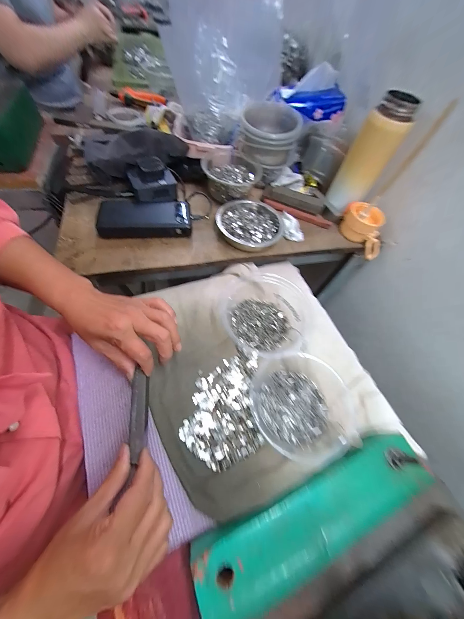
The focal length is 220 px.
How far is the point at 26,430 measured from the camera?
0.223m

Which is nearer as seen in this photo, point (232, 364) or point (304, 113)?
point (232, 364)

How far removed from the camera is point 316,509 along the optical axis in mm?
210

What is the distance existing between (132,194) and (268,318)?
0.337m

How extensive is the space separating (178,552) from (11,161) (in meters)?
0.734

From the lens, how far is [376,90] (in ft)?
1.247

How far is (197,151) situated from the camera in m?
0.479

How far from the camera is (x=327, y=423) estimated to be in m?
0.277

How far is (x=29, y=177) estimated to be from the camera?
48.6cm

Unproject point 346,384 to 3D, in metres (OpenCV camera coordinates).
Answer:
(0.174, 0.113, 0.331)

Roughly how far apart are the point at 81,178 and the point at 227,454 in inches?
21.52

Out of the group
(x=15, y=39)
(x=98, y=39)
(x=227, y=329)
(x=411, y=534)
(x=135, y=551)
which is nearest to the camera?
(x=135, y=551)

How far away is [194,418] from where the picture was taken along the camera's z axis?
0.275 meters

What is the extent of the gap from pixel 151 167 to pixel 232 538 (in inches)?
20.73

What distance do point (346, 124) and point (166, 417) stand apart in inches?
24.75

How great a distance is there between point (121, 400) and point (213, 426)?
0.399 feet

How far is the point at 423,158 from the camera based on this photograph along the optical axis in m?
0.329

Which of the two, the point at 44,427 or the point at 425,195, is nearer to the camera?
the point at 44,427

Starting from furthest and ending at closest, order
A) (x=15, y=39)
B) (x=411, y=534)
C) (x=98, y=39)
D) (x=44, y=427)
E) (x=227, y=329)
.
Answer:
(x=98, y=39) → (x=15, y=39) → (x=227, y=329) → (x=44, y=427) → (x=411, y=534)

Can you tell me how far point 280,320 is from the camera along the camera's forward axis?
35.7cm

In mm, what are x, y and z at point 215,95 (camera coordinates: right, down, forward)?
(-35, -441, 451)

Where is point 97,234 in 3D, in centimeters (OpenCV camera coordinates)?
(-22.7, -12.7, 36.9)

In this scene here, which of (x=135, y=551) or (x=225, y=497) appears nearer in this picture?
(x=135, y=551)
